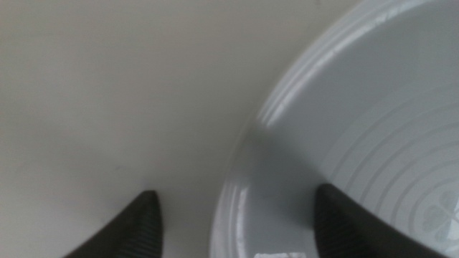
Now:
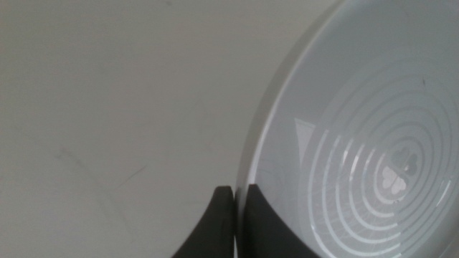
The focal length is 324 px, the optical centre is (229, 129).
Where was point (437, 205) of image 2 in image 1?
out of view
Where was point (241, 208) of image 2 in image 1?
on the gripper
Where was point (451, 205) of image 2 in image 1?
out of view
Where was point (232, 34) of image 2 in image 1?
out of view
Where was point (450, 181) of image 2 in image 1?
out of view
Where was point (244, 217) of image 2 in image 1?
on the gripper
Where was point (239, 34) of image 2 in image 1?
out of view
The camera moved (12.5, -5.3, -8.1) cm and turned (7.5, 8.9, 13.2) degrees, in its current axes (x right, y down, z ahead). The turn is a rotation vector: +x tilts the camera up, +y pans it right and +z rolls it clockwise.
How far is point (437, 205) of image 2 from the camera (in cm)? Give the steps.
Match in image 1: out of view, so can't triangulate
Estimated depth ~ 17.9 cm
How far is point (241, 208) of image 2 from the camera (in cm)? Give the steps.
Match in image 1: it moves with the camera, so can't triangulate
Estimated depth ~ 11.4 cm
